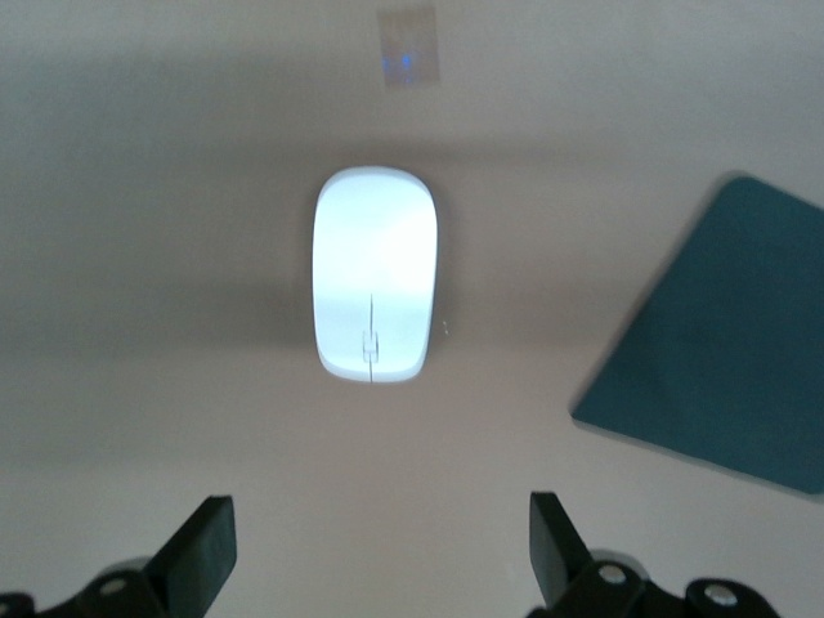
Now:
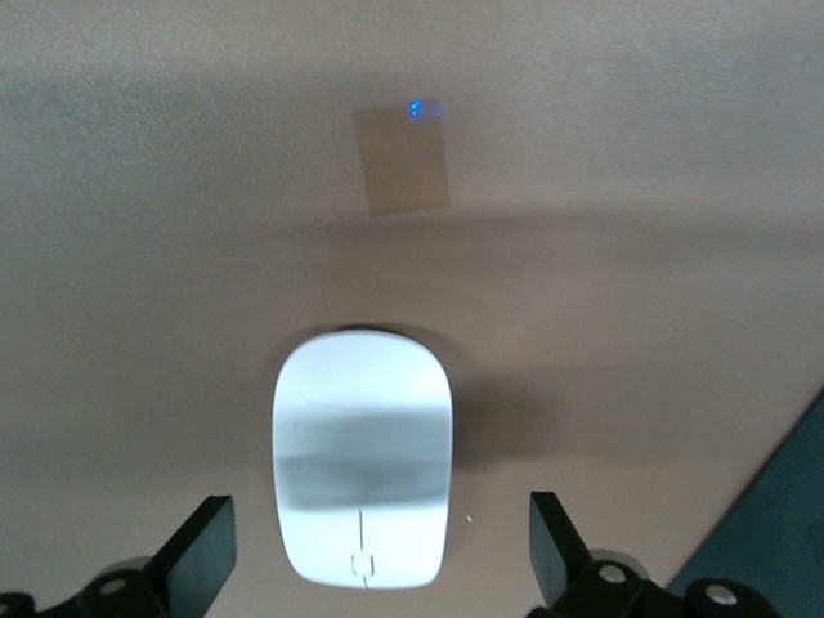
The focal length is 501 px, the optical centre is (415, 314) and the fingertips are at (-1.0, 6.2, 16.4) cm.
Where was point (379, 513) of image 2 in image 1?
[385, 297]
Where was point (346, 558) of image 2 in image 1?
[359, 333]
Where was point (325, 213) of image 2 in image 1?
[354, 83]
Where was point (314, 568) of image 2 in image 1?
[336, 344]
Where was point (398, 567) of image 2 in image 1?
[395, 345]
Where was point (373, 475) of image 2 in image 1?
[382, 274]
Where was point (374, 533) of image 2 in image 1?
[380, 313]
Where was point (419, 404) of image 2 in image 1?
[414, 224]
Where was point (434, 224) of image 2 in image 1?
[428, 97]
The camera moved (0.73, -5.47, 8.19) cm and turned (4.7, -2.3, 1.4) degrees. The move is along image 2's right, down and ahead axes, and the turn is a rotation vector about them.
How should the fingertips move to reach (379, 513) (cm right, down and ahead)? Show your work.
Same point in image 1: (385, 297)
Lens distortion: small
With the camera's turn undone = (385, 297) rotated by (-4.7, 2.3, -1.4) degrees = (405, 339)
Parallax in y = 339 - 513 = -174 px
Pixels from centre = 339 - 314 = 25 px
Depth = (focal length * move down - pixels from centre * move ahead) / parallax = (501 * (-5.47) - 25 * 8.19) / (-174) = (-2740.47 - 204.75) / (-174) = -2945.22 / (-174) = 16.9 cm
Right of the camera = (x - centre x) * depth / focal length = (379 - 415) * 16.9 / 501 = -1.2 cm
Down from the camera = (y - centre y) * depth / focal length = (513 - 314) * 16.9 / 501 = 6.7 cm
Offset = (right, down, depth) - fingertips = (-1.2, 6.7, 16.9) - (-1.0, 6.2, 16.4) = (-0.2, 0.5, 0.5) cm
Between the fingers? yes
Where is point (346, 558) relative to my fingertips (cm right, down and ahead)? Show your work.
Same point in image 1: (359, 333)
Lens distortion: small
With the camera's turn undone = (359, 333) rotated by (-4.7, 2.3, -1.4) degrees = (380, 375)
Parallax in y = 375 - 558 = -183 px
Pixels from centre = 375 - 314 = 61 px
Depth = (focal length * move down - pixels from centre * move ahead) / parallax = (501 * (-5.47) - 61 * 8.19) / (-183) = (-2740.47 - 499.59) / (-183) = -3240.06 / (-183) = 17.7 cm
Right of the camera = (x - centre x) * depth / focal length = (346 - 415) * 17.7 / 501 = -2.4 cm
Down from the camera = (y - centre y) * depth / focal length = (558 - 314) * 17.7 / 501 = 8.6 cm
Offset = (right, down, depth) - fingertips = (-2.4, 8.6, 17.7) - (-1.0, 6.2, 16.4) = (-1.4, 2.4, 1.3) cm
Between the fingers? no
